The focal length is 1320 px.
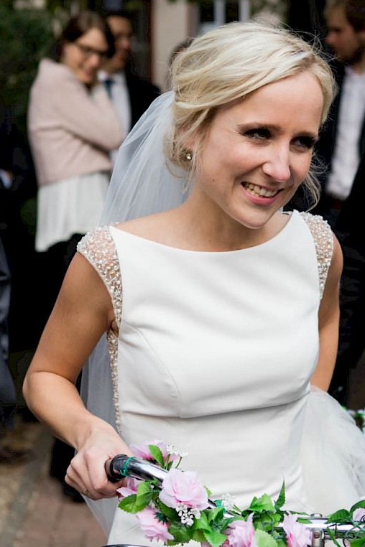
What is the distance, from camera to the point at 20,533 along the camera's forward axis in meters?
6.75

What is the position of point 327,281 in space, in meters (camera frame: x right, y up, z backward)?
(0.36, -0.02, -3.26)

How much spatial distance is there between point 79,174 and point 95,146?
0.68ft

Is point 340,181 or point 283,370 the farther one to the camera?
point 340,181

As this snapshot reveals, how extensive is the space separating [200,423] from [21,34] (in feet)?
27.9

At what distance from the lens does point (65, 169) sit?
7.21 m

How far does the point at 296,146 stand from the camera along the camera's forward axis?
9.11 ft

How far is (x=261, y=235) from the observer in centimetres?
304

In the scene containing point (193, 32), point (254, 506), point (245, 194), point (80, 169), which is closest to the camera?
point (254, 506)

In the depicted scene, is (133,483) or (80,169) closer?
(133,483)

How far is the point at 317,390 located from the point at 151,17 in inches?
884

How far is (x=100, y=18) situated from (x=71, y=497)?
8.74 feet

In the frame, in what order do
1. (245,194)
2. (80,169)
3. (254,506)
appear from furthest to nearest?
1. (80,169)
2. (245,194)
3. (254,506)

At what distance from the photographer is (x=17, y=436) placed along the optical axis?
8.35 meters

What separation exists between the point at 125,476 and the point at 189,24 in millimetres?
23383

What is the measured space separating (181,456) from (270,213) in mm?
626

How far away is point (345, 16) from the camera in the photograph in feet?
25.3

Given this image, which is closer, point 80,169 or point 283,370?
point 283,370

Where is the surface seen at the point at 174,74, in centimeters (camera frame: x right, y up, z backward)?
(-2, 45, -301)

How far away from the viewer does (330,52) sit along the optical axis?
410 centimetres

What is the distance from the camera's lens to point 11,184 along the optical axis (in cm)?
740

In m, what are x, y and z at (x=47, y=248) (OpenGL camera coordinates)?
(-0.73, 0.14, -7.17)

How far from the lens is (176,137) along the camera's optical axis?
2.97 metres
